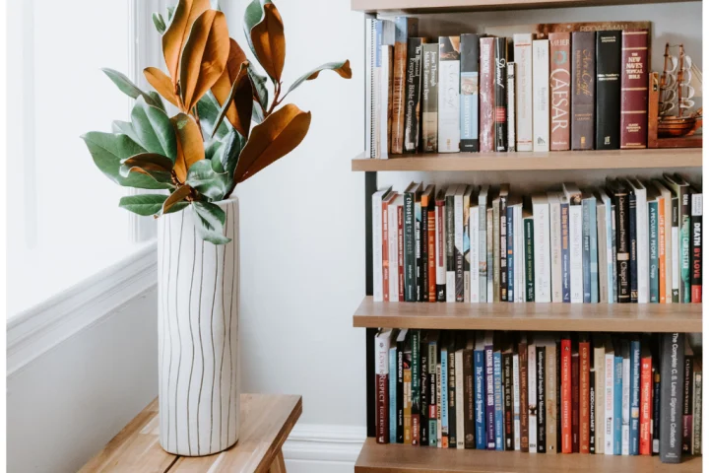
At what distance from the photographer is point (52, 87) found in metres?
1.60

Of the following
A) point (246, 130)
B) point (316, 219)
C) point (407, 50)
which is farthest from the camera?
point (316, 219)

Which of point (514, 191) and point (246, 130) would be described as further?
point (514, 191)

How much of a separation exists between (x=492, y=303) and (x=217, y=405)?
2.46 feet

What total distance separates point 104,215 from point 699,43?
1363mm

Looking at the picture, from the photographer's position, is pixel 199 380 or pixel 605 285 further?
pixel 605 285

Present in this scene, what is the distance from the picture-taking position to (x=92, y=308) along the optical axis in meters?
1.61

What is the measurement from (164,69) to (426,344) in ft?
2.84

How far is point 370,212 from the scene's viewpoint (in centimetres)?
212

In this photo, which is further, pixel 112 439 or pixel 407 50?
pixel 407 50

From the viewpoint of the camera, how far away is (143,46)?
6.11 ft

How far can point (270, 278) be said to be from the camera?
7.39ft

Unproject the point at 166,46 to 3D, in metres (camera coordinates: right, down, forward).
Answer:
(-0.28, -0.29, 1.32)

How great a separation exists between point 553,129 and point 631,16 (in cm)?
36

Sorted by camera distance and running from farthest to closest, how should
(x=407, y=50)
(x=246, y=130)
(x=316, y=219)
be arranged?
(x=316, y=219) > (x=407, y=50) > (x=246, y=130)

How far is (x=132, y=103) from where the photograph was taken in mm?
1809

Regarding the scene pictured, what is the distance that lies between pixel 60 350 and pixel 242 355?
33.6 inches

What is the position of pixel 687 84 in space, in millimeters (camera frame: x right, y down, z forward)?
(743, -339, 1935)

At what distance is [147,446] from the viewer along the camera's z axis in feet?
4.86

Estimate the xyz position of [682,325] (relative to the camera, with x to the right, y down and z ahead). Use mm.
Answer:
(668, 181, 1765)

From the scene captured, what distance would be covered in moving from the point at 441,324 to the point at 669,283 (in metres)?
0.51

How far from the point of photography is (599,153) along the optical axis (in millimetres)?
1817

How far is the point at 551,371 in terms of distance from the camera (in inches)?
75.7
